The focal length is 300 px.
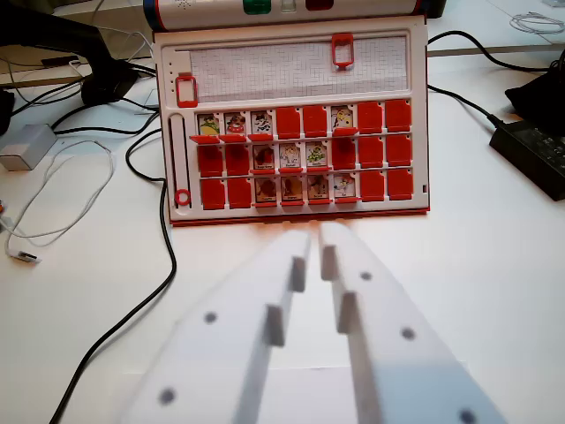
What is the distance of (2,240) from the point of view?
375 millimetres

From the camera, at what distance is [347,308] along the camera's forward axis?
0.077 m

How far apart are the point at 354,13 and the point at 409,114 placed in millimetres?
125

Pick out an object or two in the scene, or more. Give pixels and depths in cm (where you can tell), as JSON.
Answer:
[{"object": "white adapter", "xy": [25, 146], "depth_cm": 45.1}, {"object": "black power brick", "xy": [531, 157], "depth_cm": 37.3}, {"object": "black cable", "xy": [153, 296]}]

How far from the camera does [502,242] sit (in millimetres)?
328

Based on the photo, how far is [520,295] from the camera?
0.290 metres

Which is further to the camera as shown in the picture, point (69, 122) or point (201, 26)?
point (69, 122)

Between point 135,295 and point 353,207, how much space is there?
255mm

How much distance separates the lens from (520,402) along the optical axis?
234mm

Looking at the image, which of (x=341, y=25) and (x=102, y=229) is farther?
(x=102, y=229)

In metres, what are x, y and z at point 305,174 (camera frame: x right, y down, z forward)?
(0.024, -0.034, 0.358)

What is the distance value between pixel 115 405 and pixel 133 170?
298mm

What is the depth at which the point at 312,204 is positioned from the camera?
1.178 feet

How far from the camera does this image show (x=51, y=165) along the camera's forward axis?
1.523 ft

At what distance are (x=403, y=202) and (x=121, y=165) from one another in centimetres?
39.8

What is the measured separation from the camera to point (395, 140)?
347 mm

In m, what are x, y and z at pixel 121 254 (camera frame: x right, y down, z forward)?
(-0.188, 0.060, 0.352)

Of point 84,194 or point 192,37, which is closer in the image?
point 192,37
